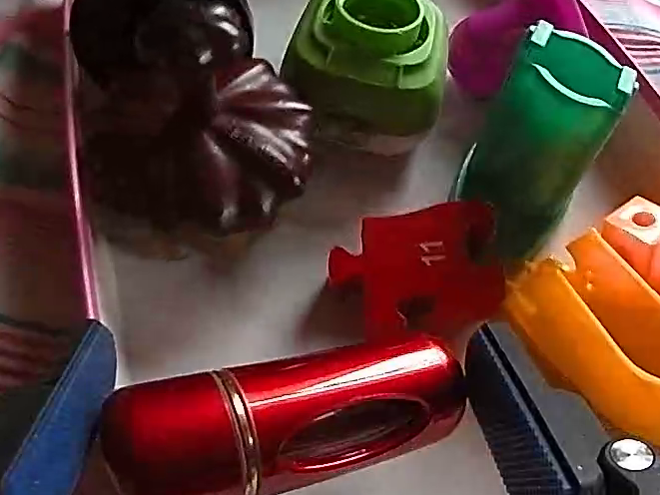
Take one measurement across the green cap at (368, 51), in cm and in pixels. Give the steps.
Real span ≈ 4.8 cm
Endpoints: (295, 27), (445, 77)
Span in pixels = √((445 − 295)² + (77 − 27)²) = 158 px
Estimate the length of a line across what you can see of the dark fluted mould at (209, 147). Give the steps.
Real span ≈ 6.0 cm
Endpoints: (84, 147), (310, 147)
Span in pixels = 310 − 84 = 226 px
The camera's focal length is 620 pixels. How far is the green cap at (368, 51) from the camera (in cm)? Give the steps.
Depth = focal length × real span ÷ span in pixels = 620 × 4.8 ÷ 158 = 18.8 cm
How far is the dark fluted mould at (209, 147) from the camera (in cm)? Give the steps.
Depth = focal length × real span ÷ span in pixels = 620 × 6.0 ÷ 226 = 16.5 cm
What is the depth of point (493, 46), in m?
0.20
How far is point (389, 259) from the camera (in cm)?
15.5
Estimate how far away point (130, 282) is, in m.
0.17
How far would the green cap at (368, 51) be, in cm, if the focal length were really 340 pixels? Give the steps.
Depth = focal length × real span ÷ span in pixels = 340 × 4.8 ÷ 158 = 10.3 cm
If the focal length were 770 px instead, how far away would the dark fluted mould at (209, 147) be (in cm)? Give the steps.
Depth = focal length × real span ÷ span in pixels = 770 × 6.0 ÷ 226 = 20.4 cm
